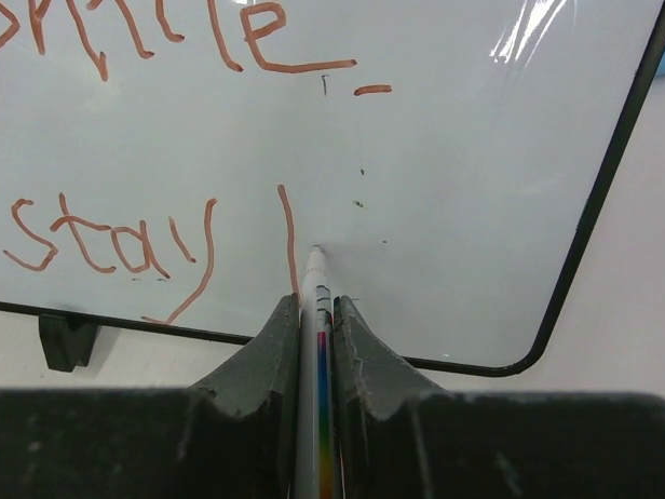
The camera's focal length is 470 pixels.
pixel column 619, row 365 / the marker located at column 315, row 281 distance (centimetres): 21
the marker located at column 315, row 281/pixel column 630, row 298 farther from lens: pixel column 630, row 298
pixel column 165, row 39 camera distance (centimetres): 16
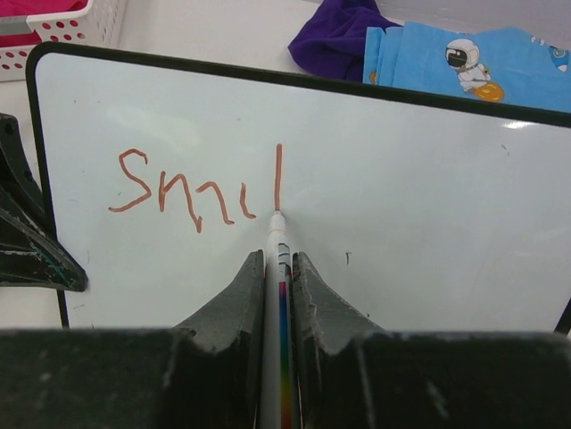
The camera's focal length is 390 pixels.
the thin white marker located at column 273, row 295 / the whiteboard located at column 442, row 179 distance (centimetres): 9
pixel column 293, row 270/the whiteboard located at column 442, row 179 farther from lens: whiteboard located at column 442, row 179
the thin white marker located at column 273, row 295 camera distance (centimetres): 12
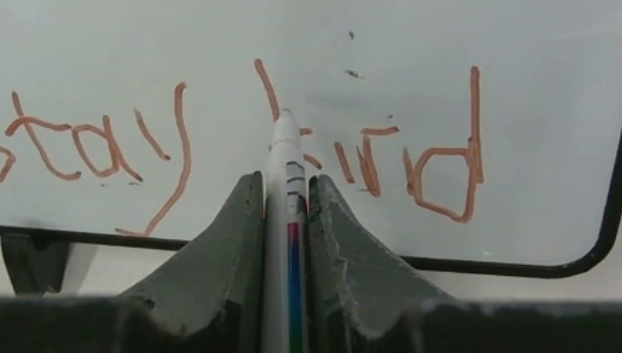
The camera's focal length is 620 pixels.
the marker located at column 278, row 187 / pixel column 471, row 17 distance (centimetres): 9
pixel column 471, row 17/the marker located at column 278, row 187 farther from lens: pixel column 471, row 17
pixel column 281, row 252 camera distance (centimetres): 12
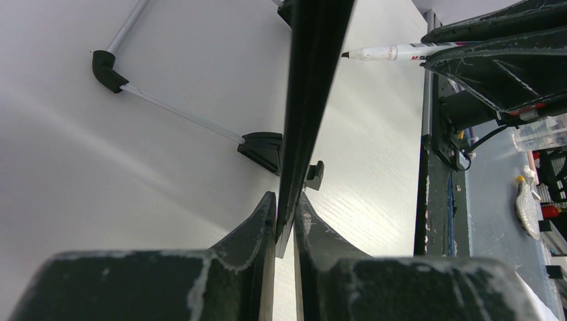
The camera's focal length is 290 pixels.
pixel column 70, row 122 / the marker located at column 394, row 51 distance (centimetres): 19
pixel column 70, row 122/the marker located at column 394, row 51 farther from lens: marker located at column 394, row 51
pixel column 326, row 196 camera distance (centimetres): 26
